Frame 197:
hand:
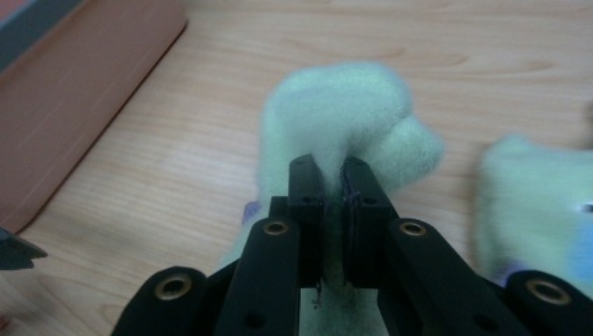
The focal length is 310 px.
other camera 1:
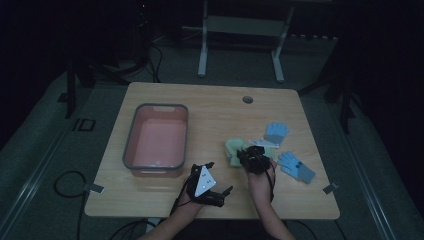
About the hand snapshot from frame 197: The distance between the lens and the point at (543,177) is 13 centimeters.
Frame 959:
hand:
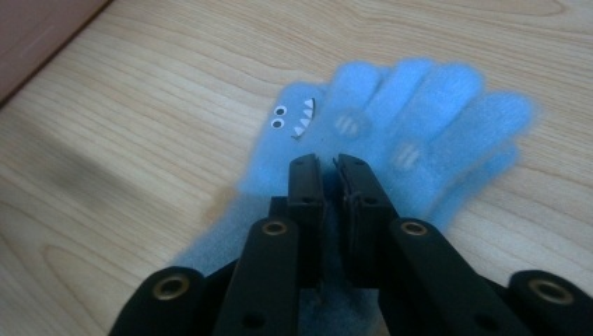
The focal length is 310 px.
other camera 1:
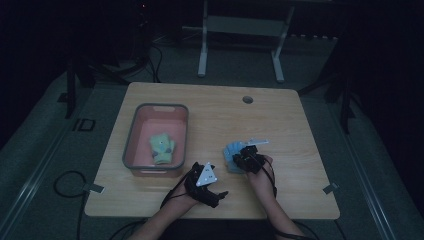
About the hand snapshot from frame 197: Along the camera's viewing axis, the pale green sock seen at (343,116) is 11 centimeters out.
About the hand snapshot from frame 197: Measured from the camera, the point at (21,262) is 11 centimeters away.
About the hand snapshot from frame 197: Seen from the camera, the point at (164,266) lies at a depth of 17 centimeters.
